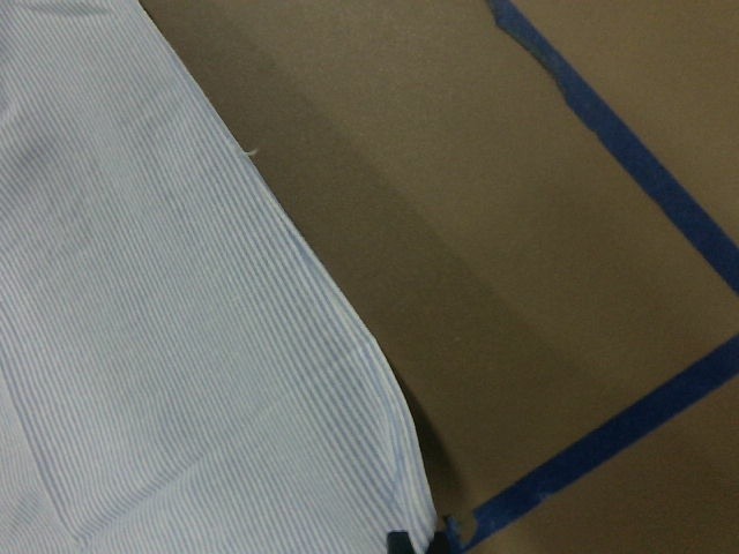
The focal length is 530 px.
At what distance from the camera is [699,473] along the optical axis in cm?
17.1

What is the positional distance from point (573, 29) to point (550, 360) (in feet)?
0.400

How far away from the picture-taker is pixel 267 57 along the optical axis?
9.07 inches

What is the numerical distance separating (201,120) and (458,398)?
6.30 inches

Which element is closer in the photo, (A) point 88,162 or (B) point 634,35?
(B) point 634,35

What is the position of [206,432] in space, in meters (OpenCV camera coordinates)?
(-0.064, 0.061, 0.208)

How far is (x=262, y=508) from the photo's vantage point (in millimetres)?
196

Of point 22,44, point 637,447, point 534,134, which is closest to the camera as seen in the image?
point 637,447

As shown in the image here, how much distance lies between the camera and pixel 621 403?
0.588 ft

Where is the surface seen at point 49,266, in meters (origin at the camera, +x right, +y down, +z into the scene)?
(-0.145, -0.004, 0.240)

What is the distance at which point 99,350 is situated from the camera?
22.9 cm

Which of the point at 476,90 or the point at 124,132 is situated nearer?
the point at 476,90

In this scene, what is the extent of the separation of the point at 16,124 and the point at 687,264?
0.290 metres

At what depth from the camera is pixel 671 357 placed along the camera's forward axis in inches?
6.96

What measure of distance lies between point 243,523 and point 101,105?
7.60 inches

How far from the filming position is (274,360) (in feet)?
0.677

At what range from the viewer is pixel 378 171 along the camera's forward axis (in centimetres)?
21.1

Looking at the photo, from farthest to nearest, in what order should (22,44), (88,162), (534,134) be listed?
1. (22,44)
2. (88,162)
3. (534,134)

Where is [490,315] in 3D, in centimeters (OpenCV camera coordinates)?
(4.3, 1.5, 19.4)

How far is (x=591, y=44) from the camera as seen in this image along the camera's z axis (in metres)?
0.195

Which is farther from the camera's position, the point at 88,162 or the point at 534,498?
the point at 88,162

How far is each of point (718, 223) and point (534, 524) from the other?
0.119 m
